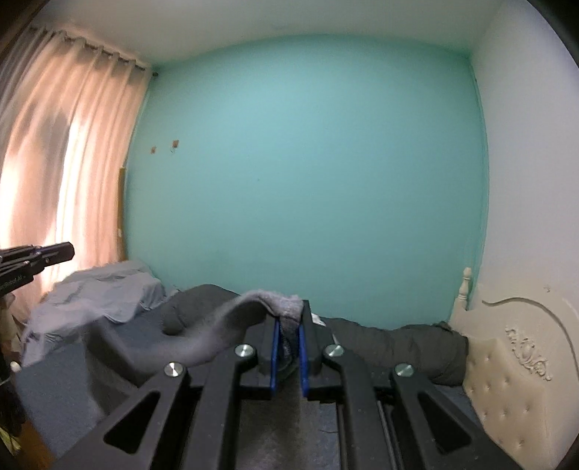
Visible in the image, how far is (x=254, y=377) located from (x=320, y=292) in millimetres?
1303

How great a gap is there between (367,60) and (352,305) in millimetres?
1625

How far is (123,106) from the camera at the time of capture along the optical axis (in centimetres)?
141.8

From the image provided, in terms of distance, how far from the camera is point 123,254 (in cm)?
172.7

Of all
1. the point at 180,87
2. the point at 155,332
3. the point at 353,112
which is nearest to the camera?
the point at 155,332

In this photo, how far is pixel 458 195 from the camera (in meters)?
1.052

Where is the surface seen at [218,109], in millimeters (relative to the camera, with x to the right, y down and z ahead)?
(-518, -937, 1443)

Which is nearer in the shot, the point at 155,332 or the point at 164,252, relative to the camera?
the point at 155,332

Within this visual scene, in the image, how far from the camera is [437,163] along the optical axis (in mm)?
1080

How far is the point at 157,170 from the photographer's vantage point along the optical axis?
1.623 m

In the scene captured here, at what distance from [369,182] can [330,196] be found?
0.783 feet

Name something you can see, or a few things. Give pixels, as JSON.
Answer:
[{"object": "bed", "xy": [59, 379]}]

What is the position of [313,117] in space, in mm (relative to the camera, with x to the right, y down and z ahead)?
(150, -728, 1268)

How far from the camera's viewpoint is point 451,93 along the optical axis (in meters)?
0.996

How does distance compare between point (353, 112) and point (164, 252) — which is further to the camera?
point (164, 252)

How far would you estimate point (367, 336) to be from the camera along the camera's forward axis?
1.067m

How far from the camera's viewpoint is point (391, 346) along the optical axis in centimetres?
96.3

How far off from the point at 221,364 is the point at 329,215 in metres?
1.256
